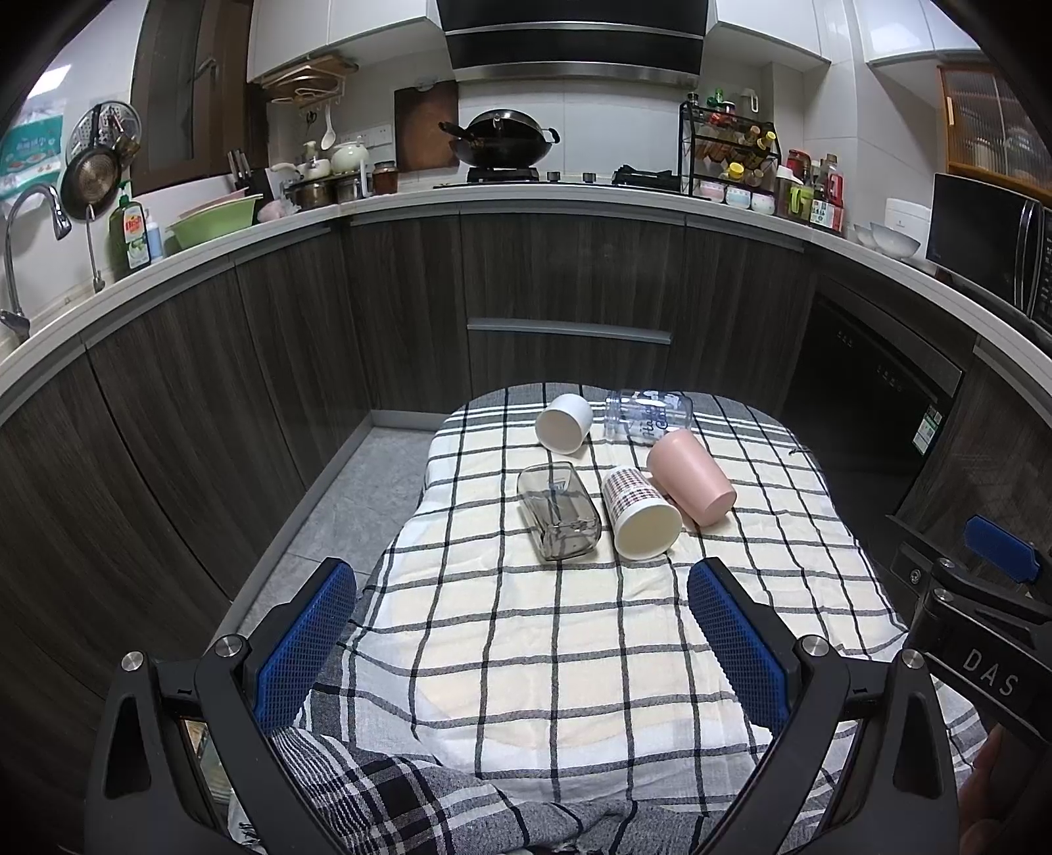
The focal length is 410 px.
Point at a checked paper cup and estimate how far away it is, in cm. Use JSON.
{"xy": [642, 513], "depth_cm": 37.4}
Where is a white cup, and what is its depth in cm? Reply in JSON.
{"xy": [564, 423], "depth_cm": 52.6}
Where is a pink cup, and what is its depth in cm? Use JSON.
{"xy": [691, 477], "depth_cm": 43.4}
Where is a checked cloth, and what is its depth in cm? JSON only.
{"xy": [559, 658], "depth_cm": 31.7}
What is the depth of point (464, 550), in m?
0.417
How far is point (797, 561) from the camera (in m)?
0.381
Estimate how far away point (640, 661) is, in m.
0.309
